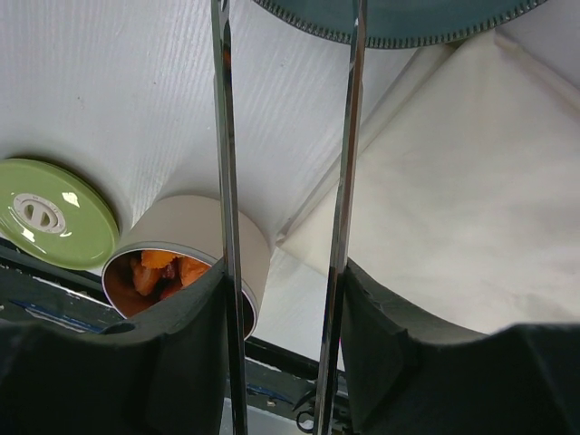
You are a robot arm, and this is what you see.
(1) Sideways distance, fingertips to the small steel bowl at (186, 245)? Report lengths in cm. Return JSON. Count right as positive.
Solution: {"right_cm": -6.3}
(2) Which direction and how far sideways to align the fingertips with the grey-blue plate at (408, 23)? Report lengths in cm. Return JSON. Use signs: + is right.
Solution: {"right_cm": 5.8}
(3) gripper to the folded cream cloth at (471, 181): go left or go right? Return JSON.
Solution: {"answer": "right"}
(4) Does the TCP fall short of the folded cream cloth at (471, 181) after 9.1 cm along its heading? Return JSON.
Solution: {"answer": false}
(5) How far past the fingertips, in the pointing direction, is the grey-blue plate at (408, 23)? Report lengths in cm. Return JSON.
Solution: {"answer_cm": 9.4}
